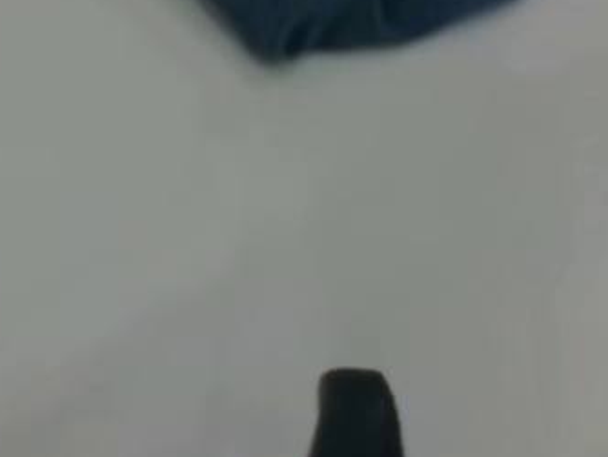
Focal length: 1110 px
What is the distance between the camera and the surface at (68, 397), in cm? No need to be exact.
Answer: 43 cm
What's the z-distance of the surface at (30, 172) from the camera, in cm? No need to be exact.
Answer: 48 cm
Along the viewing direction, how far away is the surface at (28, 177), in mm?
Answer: 479 mm
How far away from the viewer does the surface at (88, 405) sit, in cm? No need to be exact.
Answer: 43 cm
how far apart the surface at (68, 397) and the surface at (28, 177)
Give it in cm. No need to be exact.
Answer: 10 cm
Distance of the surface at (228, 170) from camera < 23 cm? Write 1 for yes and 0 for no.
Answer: 0
